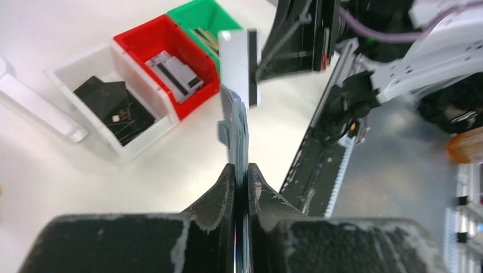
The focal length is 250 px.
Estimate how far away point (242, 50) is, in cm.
25.7
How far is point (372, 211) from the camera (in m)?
0.587
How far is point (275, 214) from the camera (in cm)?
7.6
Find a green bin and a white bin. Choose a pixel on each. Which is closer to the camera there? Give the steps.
Green bin: at (201, 14), depth ≈ 55.6 cm
White bin: at (105, 62), depth ≈ 44.3 cm
Compare the depths: 44.3 < 55.6
Closer: white bin
